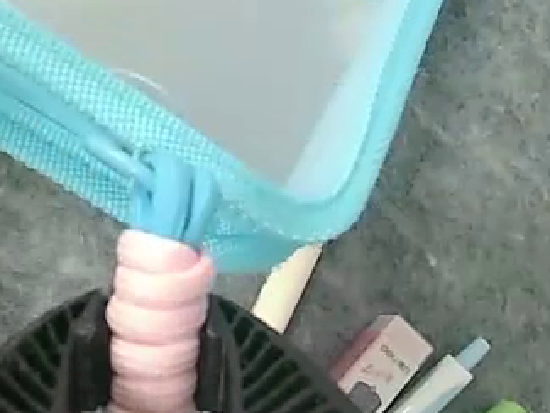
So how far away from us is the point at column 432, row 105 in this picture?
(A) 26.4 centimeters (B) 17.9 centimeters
(A)
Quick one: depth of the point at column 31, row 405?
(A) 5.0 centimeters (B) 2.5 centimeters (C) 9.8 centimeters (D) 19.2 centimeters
(C)
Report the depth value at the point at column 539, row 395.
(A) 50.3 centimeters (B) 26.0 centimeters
(B)
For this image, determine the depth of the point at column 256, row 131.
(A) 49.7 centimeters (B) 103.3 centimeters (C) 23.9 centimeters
(C)
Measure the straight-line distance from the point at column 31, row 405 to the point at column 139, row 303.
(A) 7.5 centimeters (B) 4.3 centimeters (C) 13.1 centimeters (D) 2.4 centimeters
(D)
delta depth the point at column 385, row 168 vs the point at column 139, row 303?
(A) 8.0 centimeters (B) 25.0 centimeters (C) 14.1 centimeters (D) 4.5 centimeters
(C)
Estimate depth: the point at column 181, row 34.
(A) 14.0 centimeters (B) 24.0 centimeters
(B)
